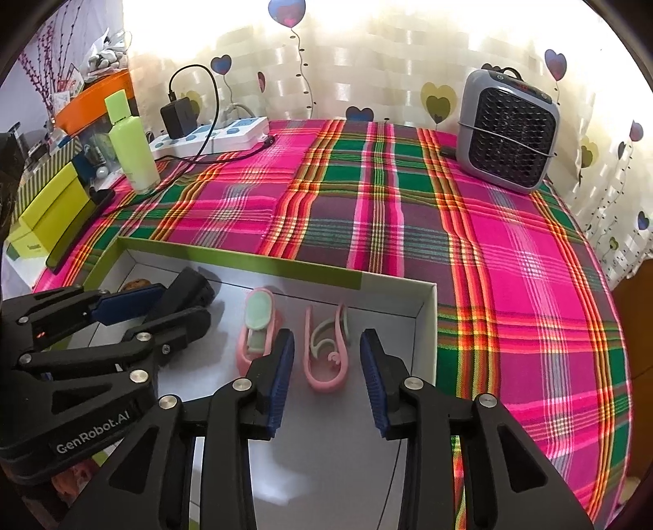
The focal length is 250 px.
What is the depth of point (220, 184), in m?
0.247
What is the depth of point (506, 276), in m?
0.156
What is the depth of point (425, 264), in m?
0.167
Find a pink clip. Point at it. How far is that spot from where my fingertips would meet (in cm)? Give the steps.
Where the fingertips would meet: at (326, 342), depth: about 12.9 cm
Pink clip: at (336, 359), depth: about 11.5 cm
Forward = object depth - fingertip depth = 11.5 - 12.9 = -1.4 cm
Right of the fingertips: about 0.5 cm
Down from the fingertips: about 0.5 cm
Distance = sqrt(forward^2 + right^2 + down^2) = sqrt((-1.4)^2 + 0.5^2 + 0.5^2) = 1.6 cm
